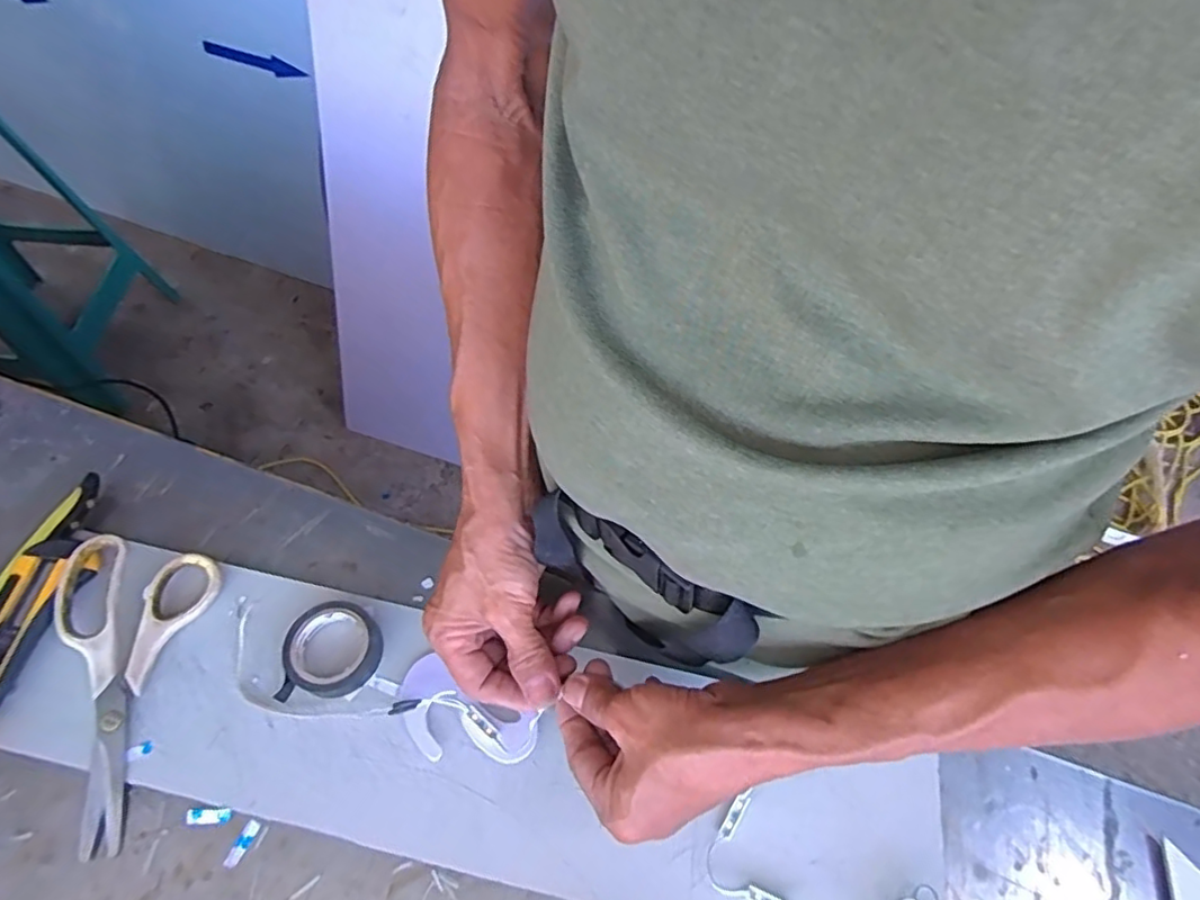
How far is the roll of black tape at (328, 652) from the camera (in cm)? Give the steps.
Edge pixels: (281, 650), (383, 650)
Real size across the line of sight: about 6.6 cm
Apparent size = 383 - 281 = 102 px
Focal length: about 660 px
Depth = focal length * real size / apparent size = 660 * 6.6 / 102 = 42.7 cm
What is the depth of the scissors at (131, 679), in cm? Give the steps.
Edge pixels: (197, 553), (79, 858)
Real size across the line of sight: about 20.3 cm
Apparent size = sqrt((197 - 79)^2 + (858 - 553)^2) = 327 px
Depth = focal length * real size / apparent size = 660 * 20.3 / 327 = 41.0 cm
